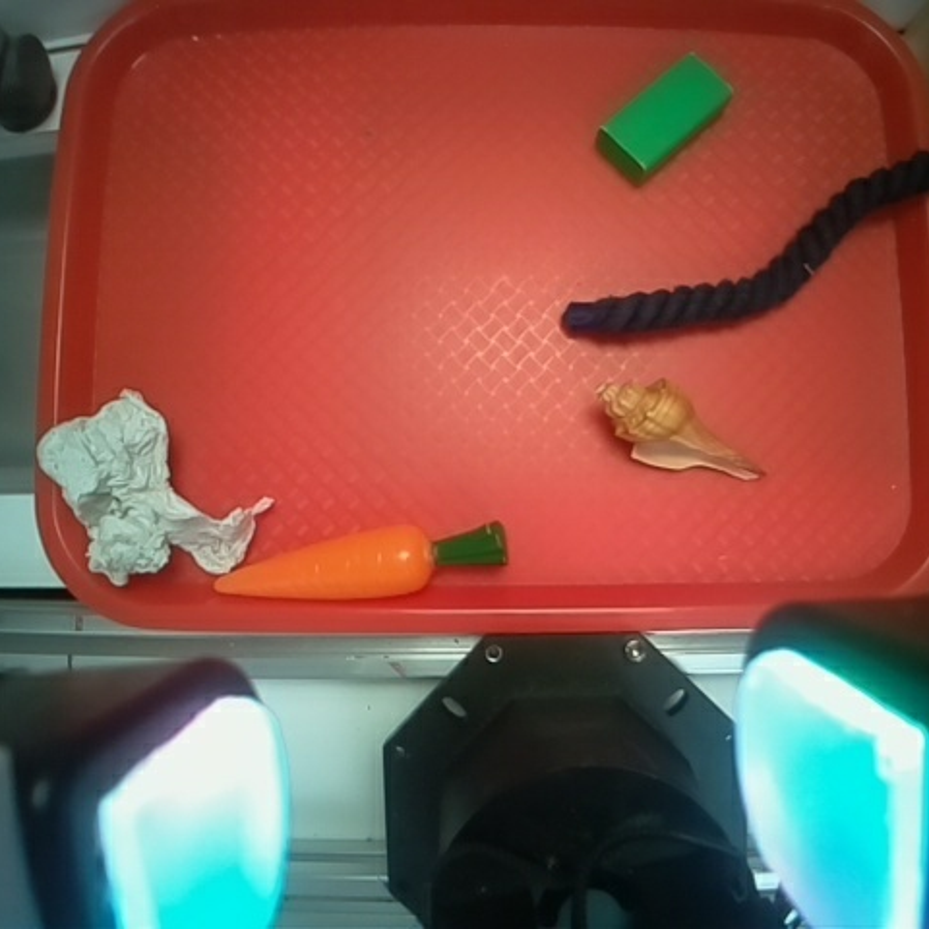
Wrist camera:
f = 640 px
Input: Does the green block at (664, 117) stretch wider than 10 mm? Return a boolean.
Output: True
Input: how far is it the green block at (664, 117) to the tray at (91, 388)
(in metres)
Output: 0.287 m
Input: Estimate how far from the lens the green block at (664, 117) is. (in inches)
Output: 11.1 in
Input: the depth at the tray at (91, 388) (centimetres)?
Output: 28.0 cm
